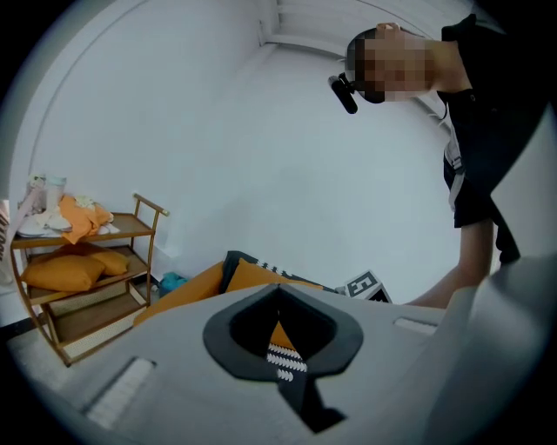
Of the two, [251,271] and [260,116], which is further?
[260,116]

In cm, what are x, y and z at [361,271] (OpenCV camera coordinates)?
(59.6, 37.1, 82.5)

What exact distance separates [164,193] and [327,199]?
3.993 feet

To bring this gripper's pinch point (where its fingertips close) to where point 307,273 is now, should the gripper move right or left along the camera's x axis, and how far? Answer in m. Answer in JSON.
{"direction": "right", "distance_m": 0.185}

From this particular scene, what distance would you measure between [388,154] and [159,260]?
2.01m

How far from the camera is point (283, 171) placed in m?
0.84

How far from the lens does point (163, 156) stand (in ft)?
2.21

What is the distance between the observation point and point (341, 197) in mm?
831

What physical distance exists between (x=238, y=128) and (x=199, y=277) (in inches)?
40.63

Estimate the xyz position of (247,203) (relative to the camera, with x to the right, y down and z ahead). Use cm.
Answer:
(-21.2, -11.3, 85.8)

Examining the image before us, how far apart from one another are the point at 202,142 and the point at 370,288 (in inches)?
48.76

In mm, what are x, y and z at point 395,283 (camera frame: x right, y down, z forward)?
(951, 519, 801)

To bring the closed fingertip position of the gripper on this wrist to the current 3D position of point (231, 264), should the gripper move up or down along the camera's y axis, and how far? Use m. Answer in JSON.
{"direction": "down", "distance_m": 0.223}

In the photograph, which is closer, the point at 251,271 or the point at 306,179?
the point at 251,271

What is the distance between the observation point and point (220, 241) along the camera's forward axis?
34.31 inches

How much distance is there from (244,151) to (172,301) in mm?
943

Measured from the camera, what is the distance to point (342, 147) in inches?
32.43

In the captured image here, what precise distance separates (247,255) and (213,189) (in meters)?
0.52

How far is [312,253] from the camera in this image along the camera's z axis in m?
0.84

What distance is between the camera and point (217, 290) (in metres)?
0.68

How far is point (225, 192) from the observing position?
0.86 meters

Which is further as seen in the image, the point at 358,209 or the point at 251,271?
the point at 358,209

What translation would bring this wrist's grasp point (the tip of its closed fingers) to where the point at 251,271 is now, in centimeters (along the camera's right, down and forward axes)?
(-16.9, 23.8, 59.9)

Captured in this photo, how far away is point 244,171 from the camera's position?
852 mm

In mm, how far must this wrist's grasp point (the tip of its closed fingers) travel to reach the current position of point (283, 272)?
785
